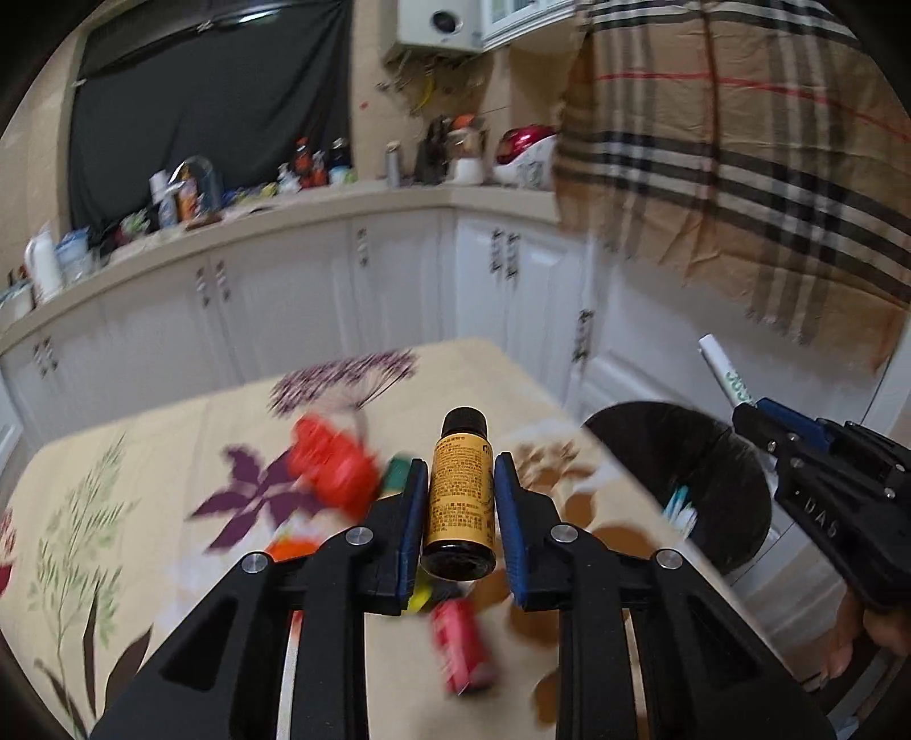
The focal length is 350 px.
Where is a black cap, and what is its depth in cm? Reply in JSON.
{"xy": [465, 421], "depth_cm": 14.3}
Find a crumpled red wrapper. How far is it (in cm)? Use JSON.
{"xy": [331, 467], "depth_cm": 21.4}
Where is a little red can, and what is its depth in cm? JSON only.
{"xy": [464, 646], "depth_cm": 13.6}
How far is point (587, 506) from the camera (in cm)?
22.9
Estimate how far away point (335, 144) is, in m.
1.252
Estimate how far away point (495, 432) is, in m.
0.300
